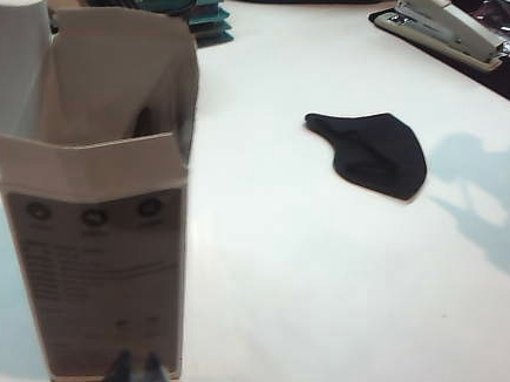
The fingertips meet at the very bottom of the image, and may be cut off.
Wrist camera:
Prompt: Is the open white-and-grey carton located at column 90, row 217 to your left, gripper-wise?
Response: yes

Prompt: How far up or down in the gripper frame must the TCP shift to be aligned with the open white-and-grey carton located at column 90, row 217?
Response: Move the gripper 4.8 cm down.

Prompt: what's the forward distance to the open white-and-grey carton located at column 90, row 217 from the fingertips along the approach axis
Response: I'd say 11.6 cm.

